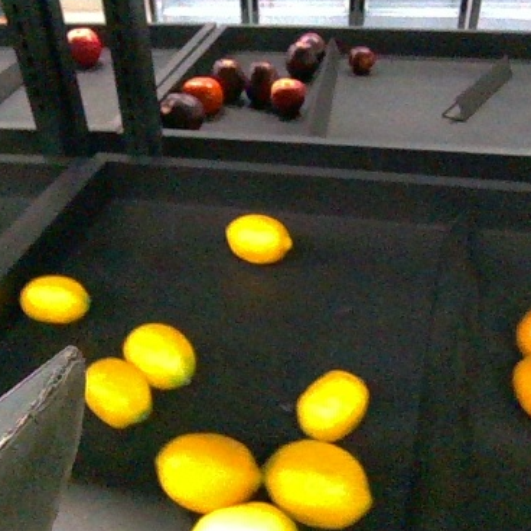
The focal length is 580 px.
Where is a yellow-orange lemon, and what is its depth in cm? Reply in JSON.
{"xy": [257, 238], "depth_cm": 79.1}
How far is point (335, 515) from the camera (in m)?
0.466
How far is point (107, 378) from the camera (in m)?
0.577
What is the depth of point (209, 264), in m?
0.810
